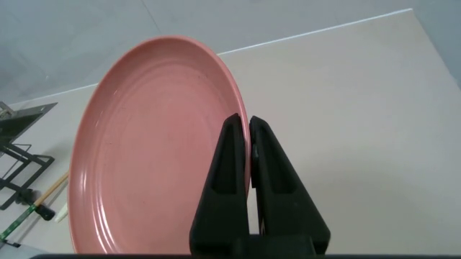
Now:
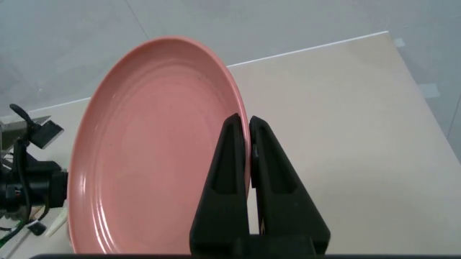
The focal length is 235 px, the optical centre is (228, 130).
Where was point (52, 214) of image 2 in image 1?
[60, 201]
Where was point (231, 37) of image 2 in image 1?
[240, 19]
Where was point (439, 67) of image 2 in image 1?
out of view
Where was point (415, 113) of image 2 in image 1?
[442, 96]
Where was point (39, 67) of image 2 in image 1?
[44, 53]
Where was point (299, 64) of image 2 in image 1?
[312, 46]
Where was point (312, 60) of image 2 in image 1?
[326, 41]
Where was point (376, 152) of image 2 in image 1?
[398, 139]
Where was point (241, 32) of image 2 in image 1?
[251, 13]
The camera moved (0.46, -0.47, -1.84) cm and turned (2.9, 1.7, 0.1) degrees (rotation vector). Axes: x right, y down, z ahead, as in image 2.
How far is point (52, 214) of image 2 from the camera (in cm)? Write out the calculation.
Same point in image 1: (60, 201)
Lens distortion: small
Corrected for the turn = (60, 201) rotated by (-2.9, -1.7, -0.1) degrees = (46, 216)
Shift in x = 46 - 52 = -6 px, too small to triangulate
Depth ≈ 47.4 cm
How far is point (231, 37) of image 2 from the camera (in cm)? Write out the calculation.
Same point in image 1: (240, 19)
Lens distortion: small
Corrected for the turn = (240, 19) rotated by (-2.9, -1.7, -0.1) degrees = (233, 33)
Shift in y = 33 - 37 = -4 px, too small to triangulate
Depth ≈ 64.3 cm
